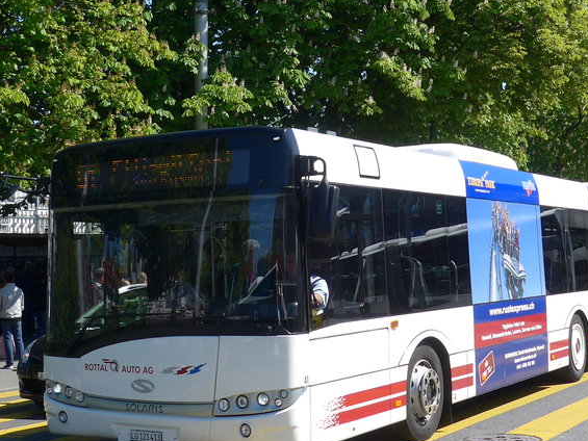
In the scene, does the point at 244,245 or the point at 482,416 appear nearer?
the point at 244,245

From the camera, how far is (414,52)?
2173cm

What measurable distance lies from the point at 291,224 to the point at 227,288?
74 cm

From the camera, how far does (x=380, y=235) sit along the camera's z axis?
31.9ft

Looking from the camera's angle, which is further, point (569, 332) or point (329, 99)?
point (329, 99)

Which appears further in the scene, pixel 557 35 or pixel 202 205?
pixel 557 35

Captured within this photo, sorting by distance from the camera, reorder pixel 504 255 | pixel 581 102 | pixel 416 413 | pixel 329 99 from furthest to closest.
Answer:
pixel 581 102
pixel 329 99
pixel 504 255
pixel 416 413

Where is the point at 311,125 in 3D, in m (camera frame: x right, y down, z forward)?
(0.39, -2.11, 22.58)

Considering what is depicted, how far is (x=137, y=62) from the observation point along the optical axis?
738 inches

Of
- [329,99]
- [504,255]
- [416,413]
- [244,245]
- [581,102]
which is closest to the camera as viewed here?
[244,245]

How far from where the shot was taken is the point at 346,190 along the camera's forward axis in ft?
30.4

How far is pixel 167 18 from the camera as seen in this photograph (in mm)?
20630

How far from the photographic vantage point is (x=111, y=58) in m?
17.9

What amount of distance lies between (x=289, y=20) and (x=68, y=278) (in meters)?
12.1

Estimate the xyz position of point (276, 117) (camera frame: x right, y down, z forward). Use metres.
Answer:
(-0.39, -2.30, 22.62)

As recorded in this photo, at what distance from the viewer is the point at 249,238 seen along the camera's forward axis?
836 centimetres

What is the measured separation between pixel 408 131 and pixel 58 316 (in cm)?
1566

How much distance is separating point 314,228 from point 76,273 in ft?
7.39

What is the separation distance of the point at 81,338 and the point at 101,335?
0.25 m

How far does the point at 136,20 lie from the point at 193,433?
11548mm

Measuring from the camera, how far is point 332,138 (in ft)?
30.2

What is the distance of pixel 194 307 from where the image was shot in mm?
8398

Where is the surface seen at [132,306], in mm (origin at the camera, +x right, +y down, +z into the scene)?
(-1359, 719, 8670)
